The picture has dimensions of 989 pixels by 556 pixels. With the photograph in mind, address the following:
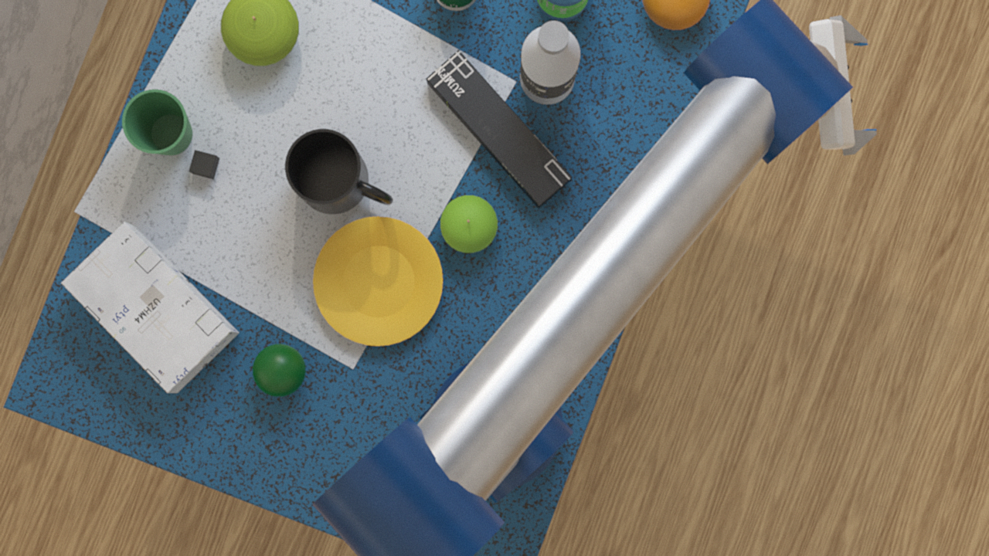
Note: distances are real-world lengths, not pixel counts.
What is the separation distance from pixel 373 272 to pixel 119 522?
938 millimetres

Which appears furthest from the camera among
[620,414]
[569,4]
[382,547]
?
[620,414]

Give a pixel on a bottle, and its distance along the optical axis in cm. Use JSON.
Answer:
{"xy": [549, 63], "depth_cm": 176.7}

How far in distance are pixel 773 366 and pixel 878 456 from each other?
20.9cm

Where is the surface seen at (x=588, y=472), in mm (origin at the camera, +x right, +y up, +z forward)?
(142, -294, 2669)

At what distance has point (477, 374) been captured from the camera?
58.36 inches

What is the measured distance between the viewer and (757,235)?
2690 mm

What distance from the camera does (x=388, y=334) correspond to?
191.1cm

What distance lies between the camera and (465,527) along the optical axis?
141.7 centimetres

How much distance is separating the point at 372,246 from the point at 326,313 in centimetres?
8.9

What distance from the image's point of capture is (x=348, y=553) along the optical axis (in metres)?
2.663

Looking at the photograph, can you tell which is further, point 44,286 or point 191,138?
point 44,286

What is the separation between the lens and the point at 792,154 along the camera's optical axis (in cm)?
269.7

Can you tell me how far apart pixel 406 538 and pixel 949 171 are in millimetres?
1542

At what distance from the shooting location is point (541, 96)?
1.896 m

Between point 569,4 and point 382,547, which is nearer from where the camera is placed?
point 382,547

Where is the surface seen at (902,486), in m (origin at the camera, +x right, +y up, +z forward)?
(0.614, -0.315, 2.667)

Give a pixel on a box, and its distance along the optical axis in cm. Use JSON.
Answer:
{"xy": [150, 308], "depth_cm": 186.8}

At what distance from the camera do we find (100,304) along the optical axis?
6.130 feet
